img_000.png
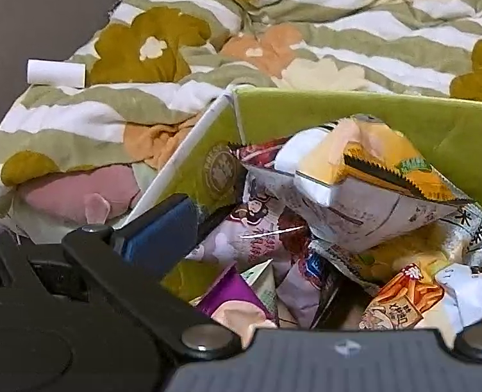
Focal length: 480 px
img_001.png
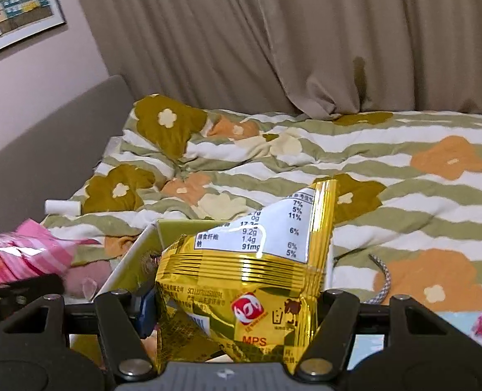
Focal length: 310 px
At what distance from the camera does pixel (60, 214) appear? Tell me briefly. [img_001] I'd say 93.7 centimeters.
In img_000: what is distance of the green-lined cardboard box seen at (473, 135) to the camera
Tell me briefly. Looks like 29.0 centimeters.
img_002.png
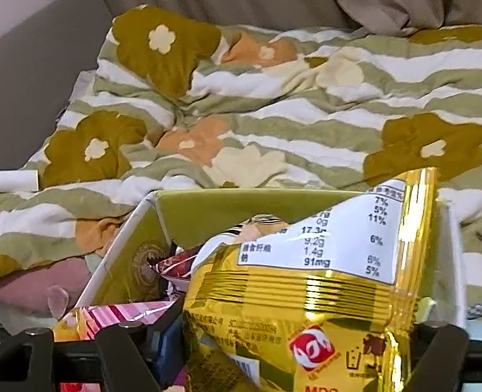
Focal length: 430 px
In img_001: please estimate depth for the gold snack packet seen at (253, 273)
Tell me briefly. I'd say 10.7 centimeters.
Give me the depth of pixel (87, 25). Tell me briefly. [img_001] 135.2 centimeters or so.
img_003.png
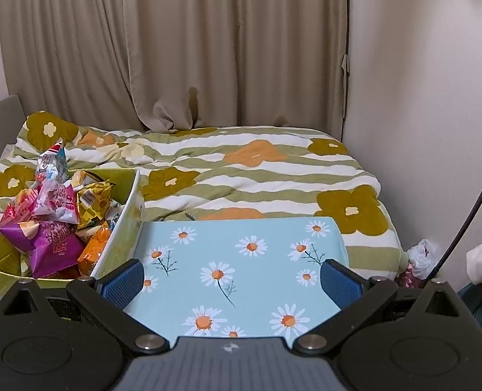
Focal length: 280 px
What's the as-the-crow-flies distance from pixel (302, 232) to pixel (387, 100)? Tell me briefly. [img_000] It comes to 10.6 centimeters.
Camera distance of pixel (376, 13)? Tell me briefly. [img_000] 89.7 centimeters from the camera.
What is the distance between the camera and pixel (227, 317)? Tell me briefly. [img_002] 11.2 centimeters, roughly.
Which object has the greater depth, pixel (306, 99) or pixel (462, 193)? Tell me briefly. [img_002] Pixel (306, 99) is further.
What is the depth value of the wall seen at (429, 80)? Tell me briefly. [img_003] 76.4 centimeters or so.
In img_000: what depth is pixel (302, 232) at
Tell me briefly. Somewhere near 30.7 centimeters.
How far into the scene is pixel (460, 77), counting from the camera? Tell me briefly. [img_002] The depth is 84.6 centimeters.
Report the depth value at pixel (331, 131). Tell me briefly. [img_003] It's 160.7 centimeters away.
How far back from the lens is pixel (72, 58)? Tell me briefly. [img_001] The camera is 129.6 centimeters from pixel (72, 58).
